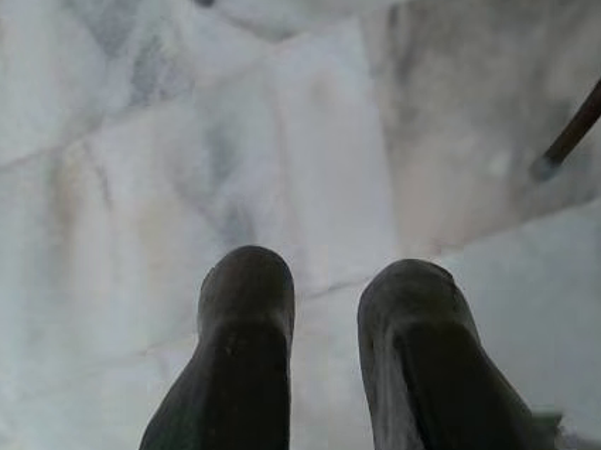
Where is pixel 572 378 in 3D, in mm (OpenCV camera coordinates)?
(298, 169, 620)

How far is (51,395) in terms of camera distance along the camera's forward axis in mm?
617

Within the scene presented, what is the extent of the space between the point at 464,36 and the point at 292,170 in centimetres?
26.8

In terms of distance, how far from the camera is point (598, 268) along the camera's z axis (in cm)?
64.4

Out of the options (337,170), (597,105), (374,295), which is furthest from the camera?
(337,170)

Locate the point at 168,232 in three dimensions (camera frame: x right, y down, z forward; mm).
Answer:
(-153, 10, 662)

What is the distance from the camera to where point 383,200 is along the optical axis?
0.67 metres

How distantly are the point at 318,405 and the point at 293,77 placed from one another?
0.39 metres

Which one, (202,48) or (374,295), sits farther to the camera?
(202,48)

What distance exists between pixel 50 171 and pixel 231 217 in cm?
22.5

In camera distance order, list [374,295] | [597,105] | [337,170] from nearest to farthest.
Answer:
[374,295], [597,105], [337,170]

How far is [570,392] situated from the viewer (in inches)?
24.31

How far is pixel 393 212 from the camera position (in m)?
0.66

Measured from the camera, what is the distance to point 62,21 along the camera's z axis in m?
0.73

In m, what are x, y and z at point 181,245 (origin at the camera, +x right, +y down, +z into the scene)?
(-0.137, 0.025, 0.658)

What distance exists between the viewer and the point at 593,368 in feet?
2.04

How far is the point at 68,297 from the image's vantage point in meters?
0.65

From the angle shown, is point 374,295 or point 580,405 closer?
point 374,295

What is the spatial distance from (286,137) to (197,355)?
618 mm

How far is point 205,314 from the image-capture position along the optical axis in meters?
0.09

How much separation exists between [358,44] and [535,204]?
28.2 cm

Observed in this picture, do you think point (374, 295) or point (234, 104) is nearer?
point (374, 295)

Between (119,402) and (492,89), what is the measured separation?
563 millimetres
